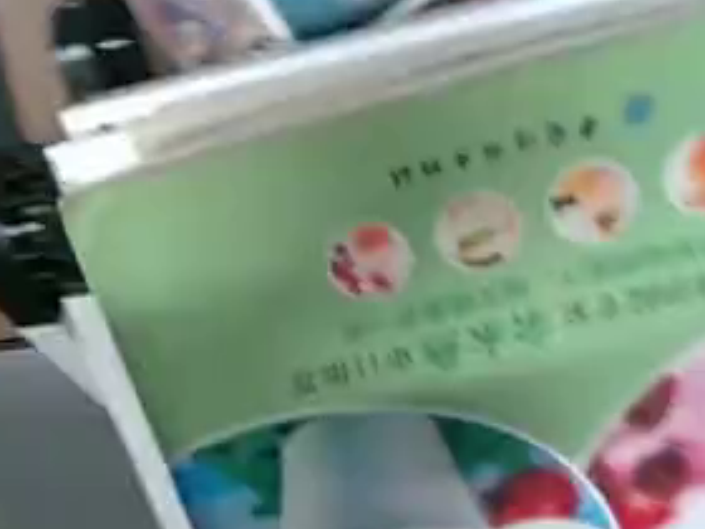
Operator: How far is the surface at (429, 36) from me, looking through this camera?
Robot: The distance from the camera to the surface at (429, 36) is 213 millimetres.
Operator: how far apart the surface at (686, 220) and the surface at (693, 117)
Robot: distance from the surface at (686, 220) to the surface at (693, 117) is roughly 20 millimetres
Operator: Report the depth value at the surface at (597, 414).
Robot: In camera coordinates, the surface at (597, 414) has a depth of 213 millimetres.
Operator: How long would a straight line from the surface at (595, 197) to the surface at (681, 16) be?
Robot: Between the surface at (595, 197) and the surface at (681, 16), the distance is 36 millimetres.
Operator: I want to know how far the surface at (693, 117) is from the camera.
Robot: The camera is separated from the surface at (693, 117) by 192 millimetres.
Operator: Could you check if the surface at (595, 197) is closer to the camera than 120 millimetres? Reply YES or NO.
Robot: NO
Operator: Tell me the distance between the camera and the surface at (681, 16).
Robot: The z-distance from the camera to the surface at (681, 16) is 188 millimetres.
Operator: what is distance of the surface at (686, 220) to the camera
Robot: The distance from the camera to the surface at (686, 220) is 199 millimetres.
